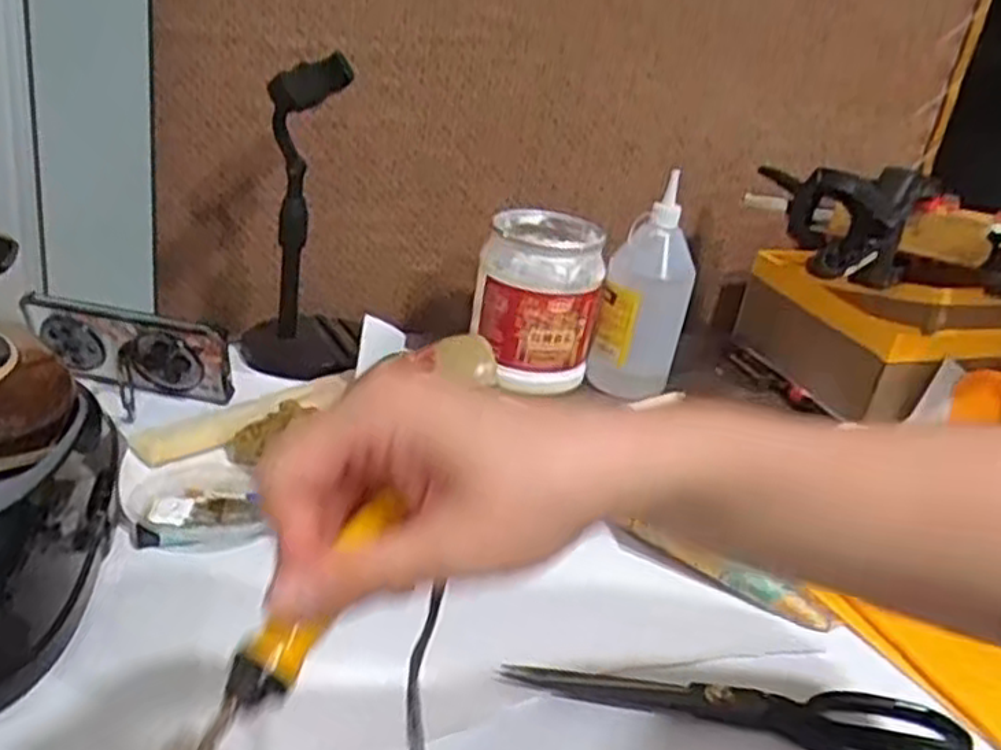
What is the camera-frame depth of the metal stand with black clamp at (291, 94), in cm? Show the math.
Edges: (295, 64), (301, 380)
Actual size parallel to the image plane ≈ 28.1 cm
Apparent size = √((301 − 295)² + (380 − 64)²) = 316 px
Focal length ≈ 900 px
Distance = focal length × actual size ÷ apparent size = 900 × 28.1 ÷ 316 = 80.0 cm
